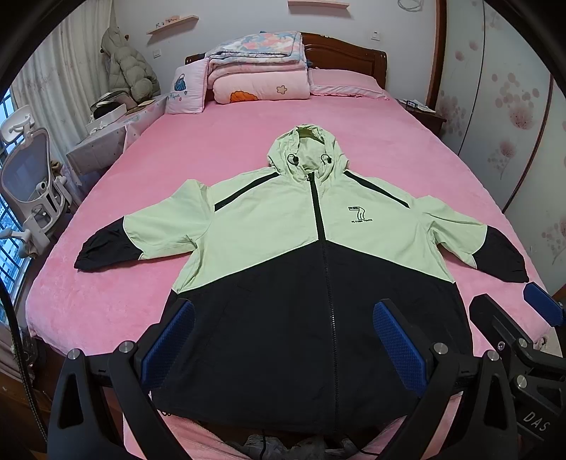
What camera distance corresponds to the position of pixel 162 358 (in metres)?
0.069

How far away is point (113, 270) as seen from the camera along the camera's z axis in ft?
1.309

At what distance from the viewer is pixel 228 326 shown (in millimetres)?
308

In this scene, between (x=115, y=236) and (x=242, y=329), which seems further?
(x=115, y=236)

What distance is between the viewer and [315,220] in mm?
469

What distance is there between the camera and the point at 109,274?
39.4 cm

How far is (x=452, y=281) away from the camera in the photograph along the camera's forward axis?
0.330 metres

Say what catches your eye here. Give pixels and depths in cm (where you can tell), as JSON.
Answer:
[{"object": "headboard", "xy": [354, 50]}, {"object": "hooded jacket", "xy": [283, 230], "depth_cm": 44.7}, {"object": "pink bed", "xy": [248, 142], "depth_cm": 77.0}]

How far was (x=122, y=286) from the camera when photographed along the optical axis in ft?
1.227

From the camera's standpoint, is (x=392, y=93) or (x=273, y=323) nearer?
(x=273, y=323)

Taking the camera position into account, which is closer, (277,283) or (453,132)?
(277,283)

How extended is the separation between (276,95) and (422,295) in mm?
1317

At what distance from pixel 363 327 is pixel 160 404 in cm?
33.5

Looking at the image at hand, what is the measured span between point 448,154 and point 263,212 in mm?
929

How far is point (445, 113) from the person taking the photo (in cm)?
136.7

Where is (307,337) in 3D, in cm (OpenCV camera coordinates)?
(3.7, 14.1, 29.7)

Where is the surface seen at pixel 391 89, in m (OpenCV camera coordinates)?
(1.021, -1.410, 1.485)

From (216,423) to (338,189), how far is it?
1.817ft
